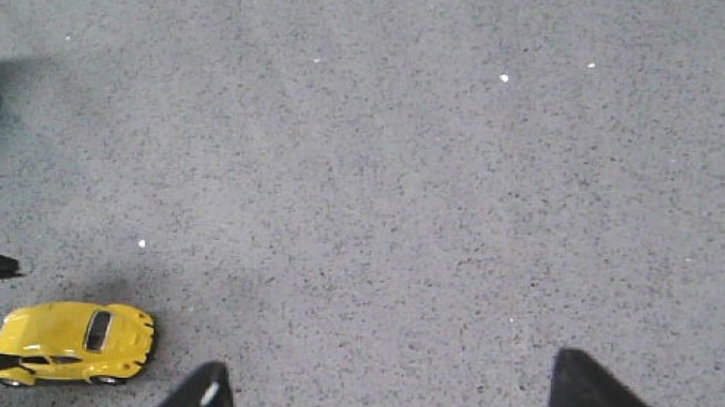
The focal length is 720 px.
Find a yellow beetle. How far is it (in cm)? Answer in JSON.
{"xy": [65, 340], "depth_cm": 41.7}
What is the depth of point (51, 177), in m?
0.556
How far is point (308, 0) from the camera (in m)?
0.591
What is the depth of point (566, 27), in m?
0.501
